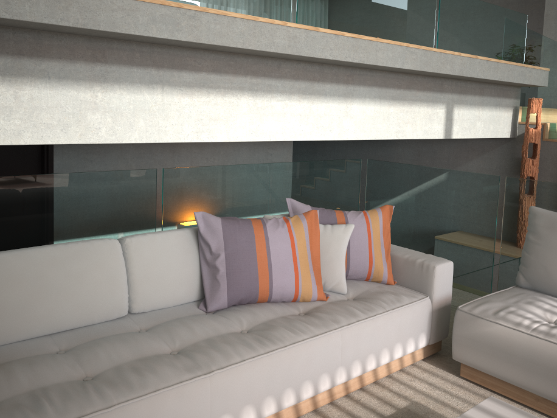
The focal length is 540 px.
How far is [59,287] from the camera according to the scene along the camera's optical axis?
2.46 metres

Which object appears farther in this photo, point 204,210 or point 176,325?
point 204,210

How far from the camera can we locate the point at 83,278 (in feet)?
8.29

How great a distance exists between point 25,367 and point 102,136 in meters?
1.28

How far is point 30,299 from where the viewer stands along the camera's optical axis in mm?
2385

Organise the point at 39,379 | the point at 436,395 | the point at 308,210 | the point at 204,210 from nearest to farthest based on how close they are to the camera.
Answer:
the point at 39,379 → the point at 436,395 → the point at 308,210 → the point at 204,210

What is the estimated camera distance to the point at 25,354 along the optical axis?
7.50ft

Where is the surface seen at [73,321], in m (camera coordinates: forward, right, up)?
(2.50, -0.93, -0.50)

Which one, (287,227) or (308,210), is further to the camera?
(308,210)

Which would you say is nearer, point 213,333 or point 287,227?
point 213,333

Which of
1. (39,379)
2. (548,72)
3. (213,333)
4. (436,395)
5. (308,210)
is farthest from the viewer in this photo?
(548,72)

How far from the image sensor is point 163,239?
9.31 feet

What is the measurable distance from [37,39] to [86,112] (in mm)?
436

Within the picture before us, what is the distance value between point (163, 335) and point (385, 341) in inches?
45.3

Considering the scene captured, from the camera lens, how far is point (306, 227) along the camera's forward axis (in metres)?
2.99

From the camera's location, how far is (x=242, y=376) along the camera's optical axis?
2.27m

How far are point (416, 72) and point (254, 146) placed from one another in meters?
2.02

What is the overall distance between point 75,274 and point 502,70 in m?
4.30

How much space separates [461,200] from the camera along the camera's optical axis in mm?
4396

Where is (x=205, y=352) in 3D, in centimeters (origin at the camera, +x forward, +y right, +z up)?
(231, -30, -59)

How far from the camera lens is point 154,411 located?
2.02 m

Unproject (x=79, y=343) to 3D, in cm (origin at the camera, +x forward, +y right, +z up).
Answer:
(241, -86, -58)

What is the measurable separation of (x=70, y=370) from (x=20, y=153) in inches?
110
